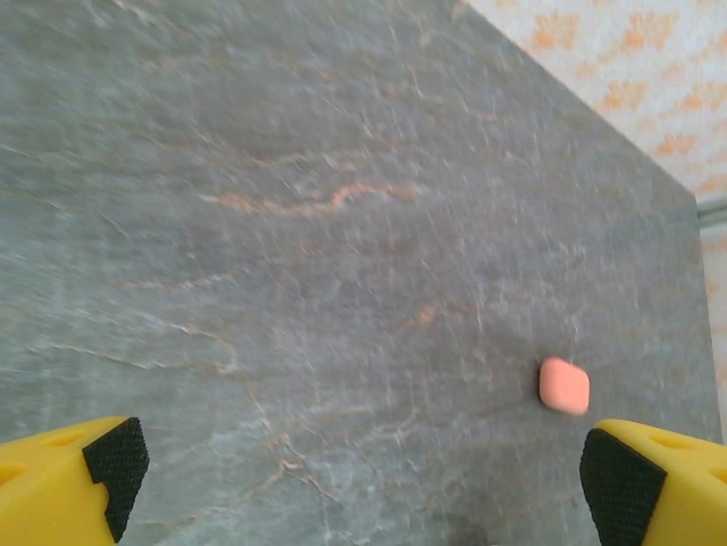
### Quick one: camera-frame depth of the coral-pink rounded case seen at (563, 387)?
Roughly 40.1 cm.

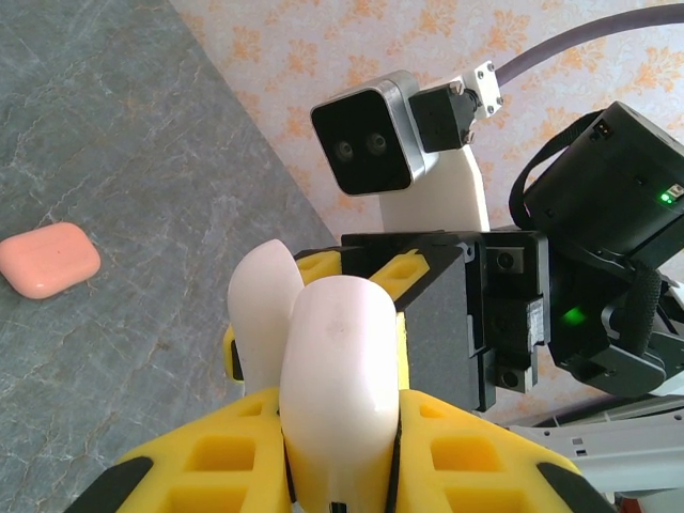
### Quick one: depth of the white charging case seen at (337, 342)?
Roughly 6.9 cm.

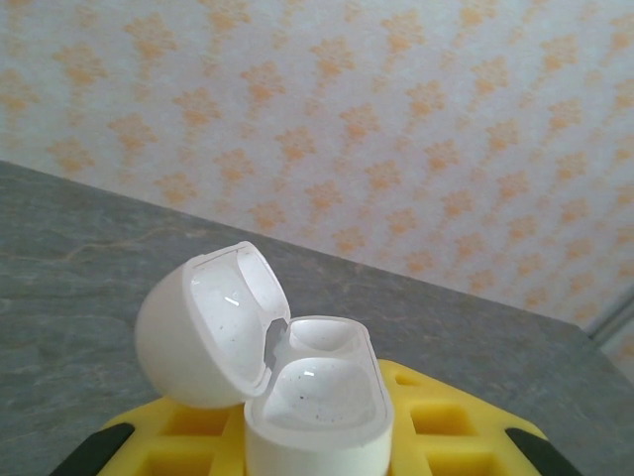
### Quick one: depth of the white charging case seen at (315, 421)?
Roughly 6.1 cm.

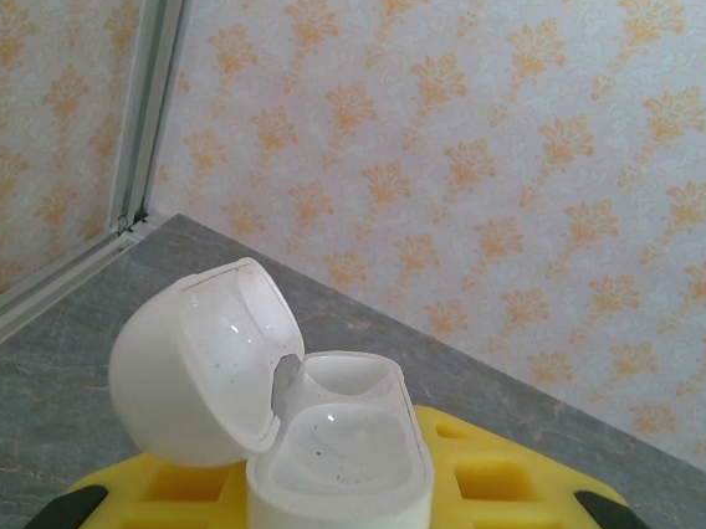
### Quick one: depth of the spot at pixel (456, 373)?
Roughly 60.0 cm.

